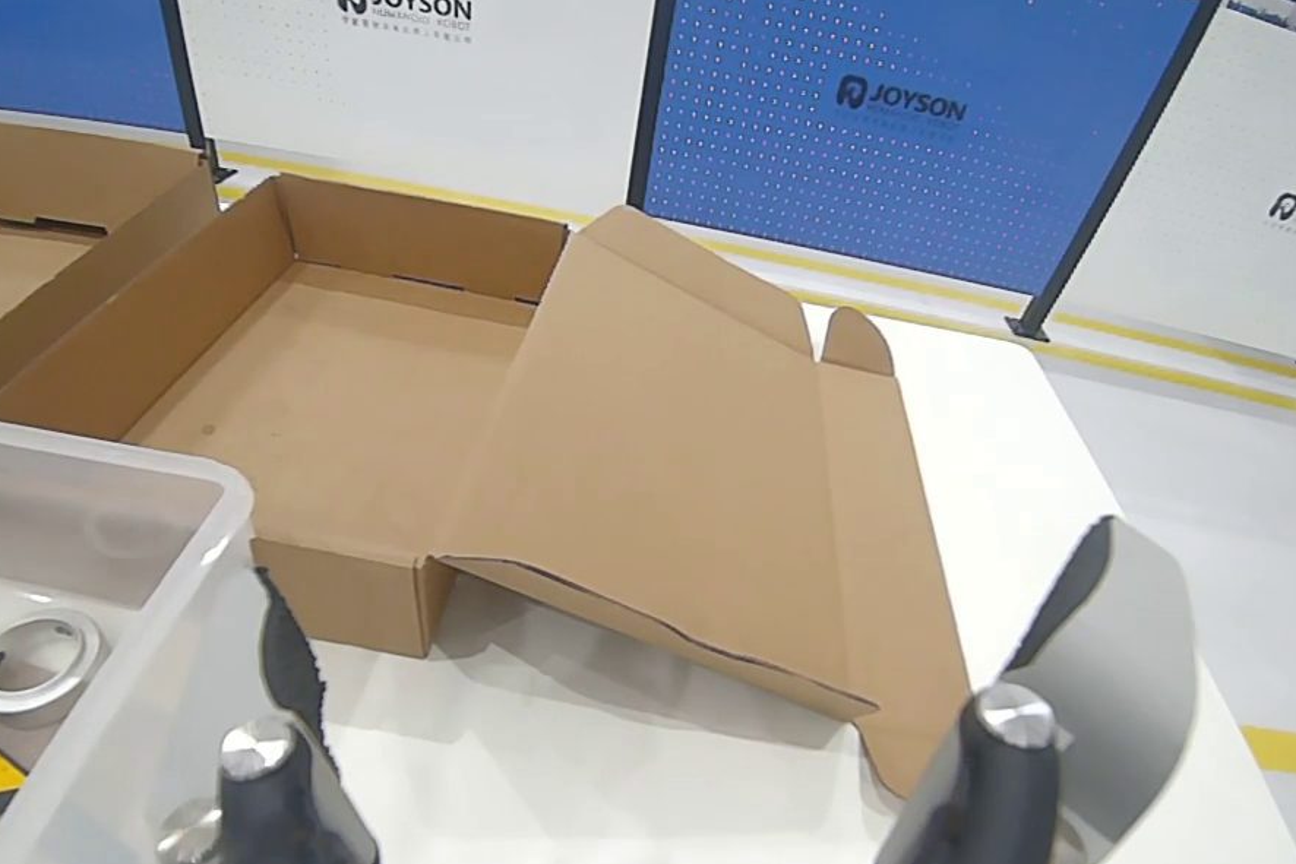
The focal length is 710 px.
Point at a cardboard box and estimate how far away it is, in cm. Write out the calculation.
Location: (641, 453)
Edges: (85, 321), (935, 546)
Span in pixels = sqrt((935 - 85)^2 + (546 - 321)^2) = 879 px
Real span ≈ 47.9 cm
Depth = focal length * real span / span in pixels = 710 * 47.9 / 879 = 38.7 cm
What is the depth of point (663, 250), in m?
0.509
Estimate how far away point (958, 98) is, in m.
2.040
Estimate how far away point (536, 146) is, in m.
2.277
